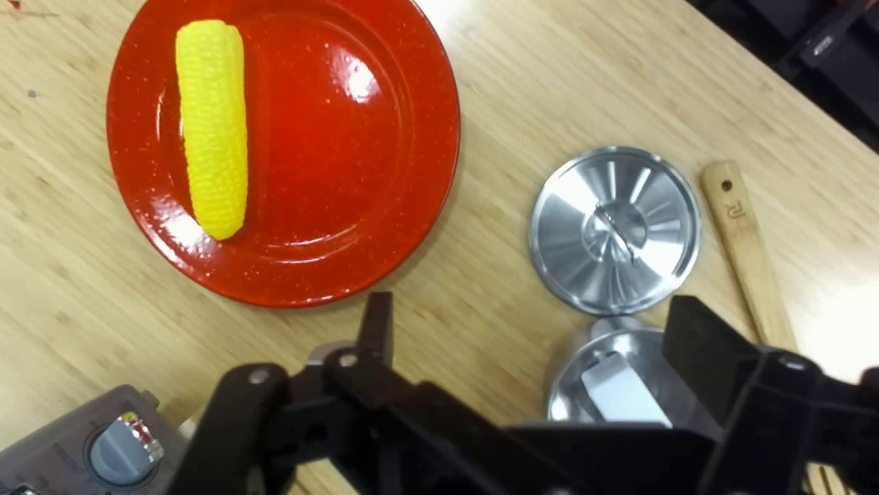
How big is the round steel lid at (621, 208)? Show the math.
Actual span ≈ 12.3 cm
Edge pixels: (595, 313), (636, 149)
Apparent span = √((636 − 595)² + (313 − 149)²) = 169 px
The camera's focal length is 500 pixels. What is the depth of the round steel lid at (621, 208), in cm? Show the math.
Depth = focal length × actual span ÷ apparent span = 500 × 12.3 ÷ 169 = 36.4 cm
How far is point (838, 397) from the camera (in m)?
0.112
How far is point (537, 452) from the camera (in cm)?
7.7
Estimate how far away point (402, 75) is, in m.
0.358
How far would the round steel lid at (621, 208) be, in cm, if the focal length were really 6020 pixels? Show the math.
Depth = focal length × actual span ÷ apparent span = 6020 × 12.3 ÷ 169 = 438.1 cm
